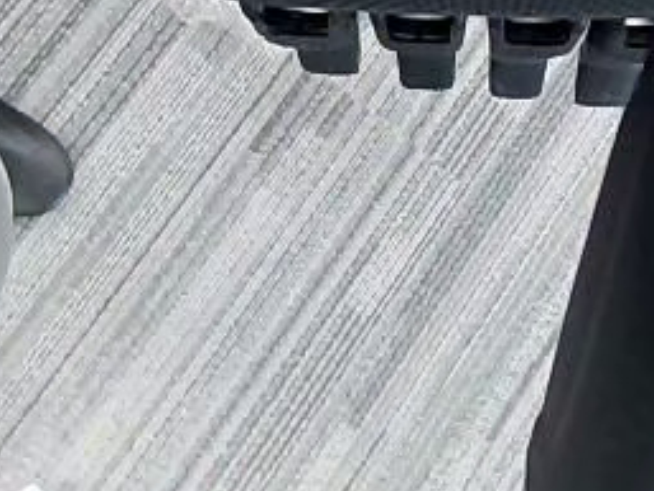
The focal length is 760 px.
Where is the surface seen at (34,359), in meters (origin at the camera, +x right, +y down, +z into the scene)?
(-0.206, 0.081, 0.613)

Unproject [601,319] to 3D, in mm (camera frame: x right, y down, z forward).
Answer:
(22, 6, 59)

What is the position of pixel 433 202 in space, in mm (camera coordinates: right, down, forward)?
(93, -38, 660)

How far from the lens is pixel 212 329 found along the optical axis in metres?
0.638

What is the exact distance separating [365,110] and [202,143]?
131 millimetres

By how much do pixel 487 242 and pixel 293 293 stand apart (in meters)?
0.177

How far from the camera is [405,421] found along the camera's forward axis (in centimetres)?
68.9

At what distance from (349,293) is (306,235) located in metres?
0.063

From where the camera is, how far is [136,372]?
24.84 inches

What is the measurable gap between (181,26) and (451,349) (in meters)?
0.352

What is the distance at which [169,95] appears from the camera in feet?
1.967

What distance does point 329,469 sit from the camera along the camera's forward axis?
680mm

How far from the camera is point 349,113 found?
631 millimetres

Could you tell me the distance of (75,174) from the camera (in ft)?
1.956

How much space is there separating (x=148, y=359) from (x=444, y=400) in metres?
0.253

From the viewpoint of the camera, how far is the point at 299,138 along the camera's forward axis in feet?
2.052

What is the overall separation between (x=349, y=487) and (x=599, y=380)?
2.160 feet

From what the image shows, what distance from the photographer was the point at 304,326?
2.146 feet
